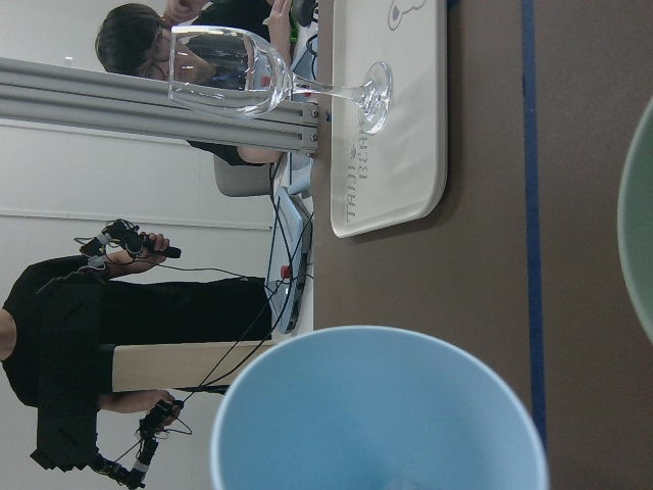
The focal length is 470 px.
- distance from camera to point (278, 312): 1.122 meters
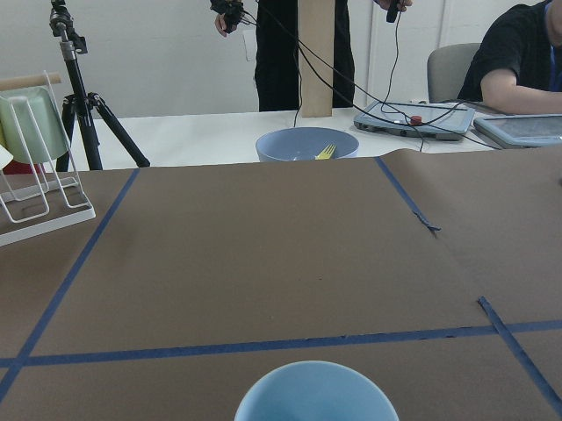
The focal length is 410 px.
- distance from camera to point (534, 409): 0.281 meters
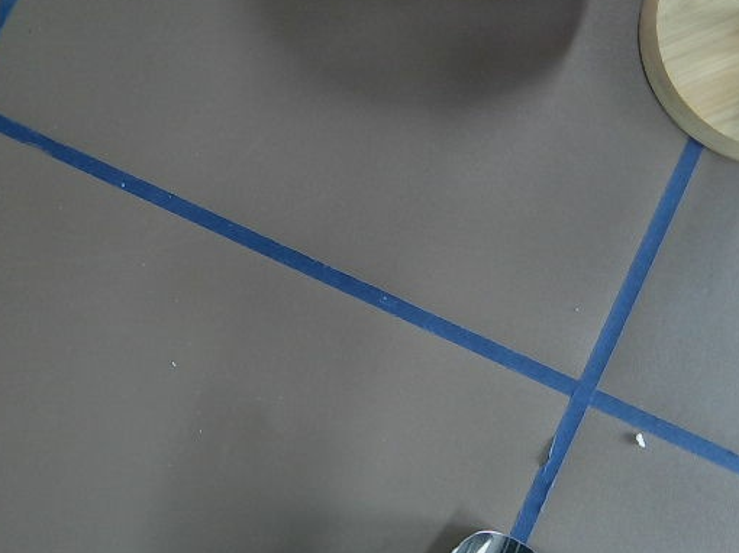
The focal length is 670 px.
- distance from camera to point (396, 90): 0.391 meters
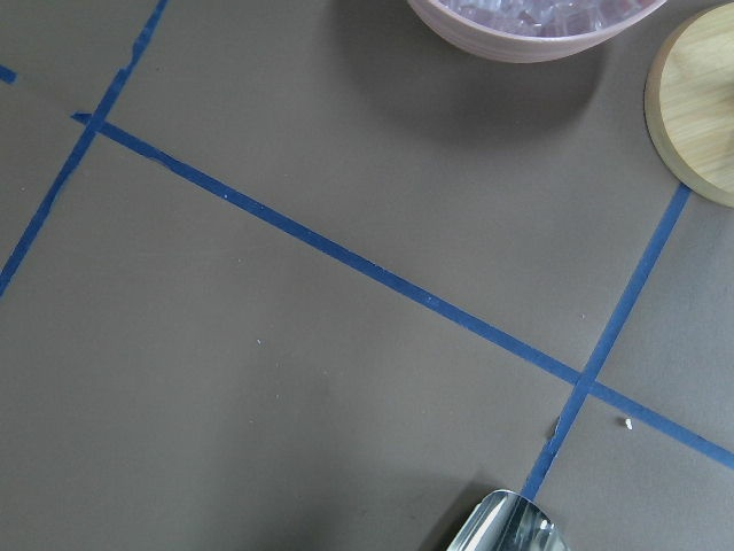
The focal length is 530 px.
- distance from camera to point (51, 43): 0.395 meters
